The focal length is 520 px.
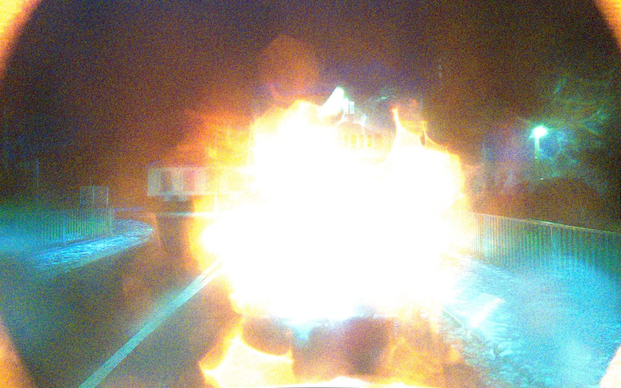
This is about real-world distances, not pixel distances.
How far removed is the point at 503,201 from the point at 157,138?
58.6 m

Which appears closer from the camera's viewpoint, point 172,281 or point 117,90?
point 172,281

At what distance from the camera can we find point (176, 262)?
37.9 ft

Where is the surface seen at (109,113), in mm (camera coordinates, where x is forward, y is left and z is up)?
(70152, 27648, 9849)

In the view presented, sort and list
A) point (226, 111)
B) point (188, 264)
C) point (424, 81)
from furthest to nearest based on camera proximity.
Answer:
point (226, 111)
point (424, 81)
point (188, 264)

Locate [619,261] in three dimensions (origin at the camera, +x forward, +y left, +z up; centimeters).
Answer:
(593, -345, -77)

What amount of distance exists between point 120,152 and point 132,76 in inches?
589

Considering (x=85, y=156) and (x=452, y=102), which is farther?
(x=85, y=156)

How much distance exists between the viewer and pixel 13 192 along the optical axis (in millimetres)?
22541

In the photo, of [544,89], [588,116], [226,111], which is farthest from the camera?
[226,111]

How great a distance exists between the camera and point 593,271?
21.5ft

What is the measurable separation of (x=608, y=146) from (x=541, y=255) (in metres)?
7.25

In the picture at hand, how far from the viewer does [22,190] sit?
74.5 feet

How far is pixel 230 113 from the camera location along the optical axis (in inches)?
2912

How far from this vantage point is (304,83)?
5245 cm

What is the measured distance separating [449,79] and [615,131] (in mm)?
4263

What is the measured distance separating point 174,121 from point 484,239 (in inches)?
2515

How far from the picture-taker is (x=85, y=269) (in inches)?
437

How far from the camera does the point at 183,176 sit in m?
50.5

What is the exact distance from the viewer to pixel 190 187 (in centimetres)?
5046

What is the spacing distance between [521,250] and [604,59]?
301 inches

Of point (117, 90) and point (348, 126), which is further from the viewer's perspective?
point (117, 90)

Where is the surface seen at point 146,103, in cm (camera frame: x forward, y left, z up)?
(6750, 2186, 1075)
